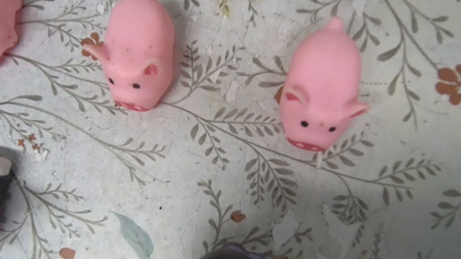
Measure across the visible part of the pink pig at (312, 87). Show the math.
Physical span: about 3.2 cm
Edges: (282, 93), (359, 78)
Span in pixels = sqrt((359 - 282)^2 + (93 - 78)^2) = 78 px
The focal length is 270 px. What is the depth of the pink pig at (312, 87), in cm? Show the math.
Distance from the camera = focal length * physical span / span in pixels = 270 * 3.2 / 78 = 11.1 cm
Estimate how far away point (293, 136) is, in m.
0.116
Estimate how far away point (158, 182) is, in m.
0.133
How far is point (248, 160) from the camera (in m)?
0.130
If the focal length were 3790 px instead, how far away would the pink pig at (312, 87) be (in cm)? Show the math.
Distance from the camera = focal length * physical span / span in pixels = 3790 * 3.2 / 78 = 155.5 cm
